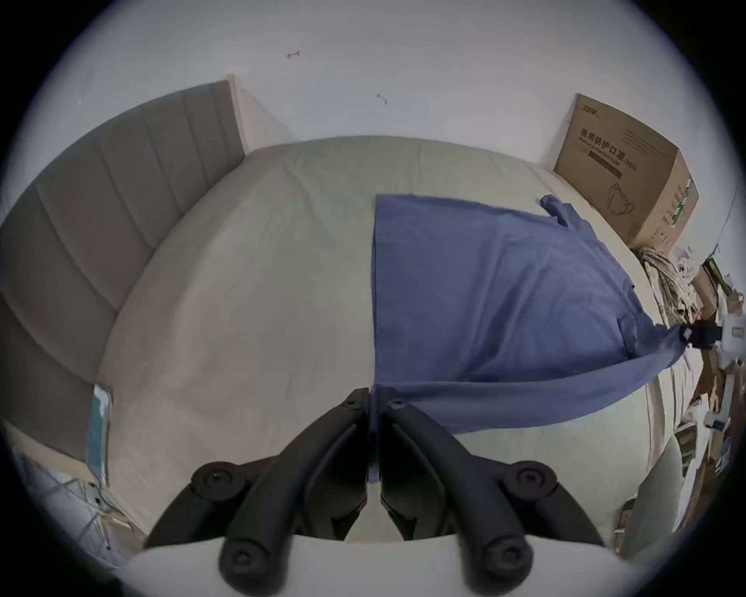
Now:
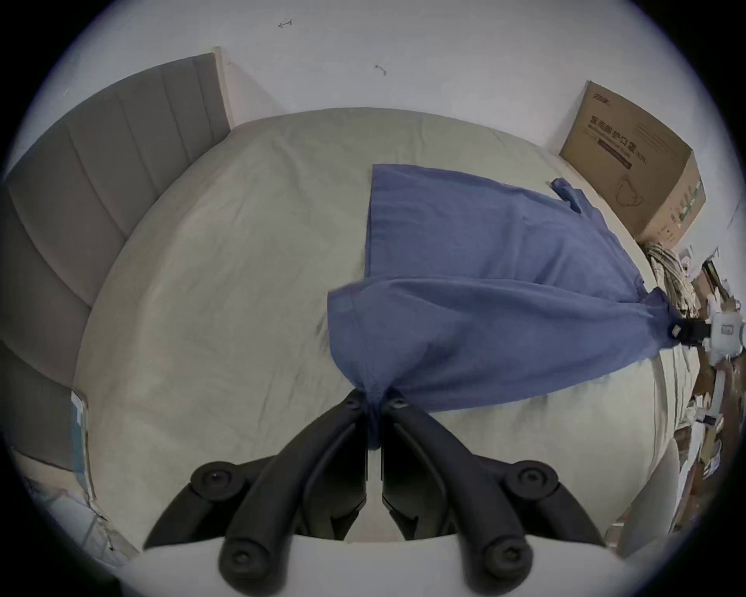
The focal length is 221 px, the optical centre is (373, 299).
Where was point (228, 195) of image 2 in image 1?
[251, 218]
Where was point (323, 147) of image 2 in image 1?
[333, 177]
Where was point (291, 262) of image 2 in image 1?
[310, 276]
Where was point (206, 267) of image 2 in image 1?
[237, 278]
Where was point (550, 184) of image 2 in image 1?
[539, 201]
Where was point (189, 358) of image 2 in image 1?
[224, 349]
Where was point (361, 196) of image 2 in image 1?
[366, 221]
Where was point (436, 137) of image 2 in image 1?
[432, 164]
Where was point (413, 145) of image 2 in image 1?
[411, 174]
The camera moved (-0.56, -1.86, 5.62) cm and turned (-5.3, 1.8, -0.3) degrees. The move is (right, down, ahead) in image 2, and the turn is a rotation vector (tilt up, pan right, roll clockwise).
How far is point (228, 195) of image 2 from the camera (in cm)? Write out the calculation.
In image 1: (251, 218)
Lens distortion: too large to triangulate
Estimated depth ≈ 29.1 cm
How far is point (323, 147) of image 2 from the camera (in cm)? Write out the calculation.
In image 1: (333, 177)
Lens distortion: too large to triangulate
Estimated depth ≈ 37.9 cm
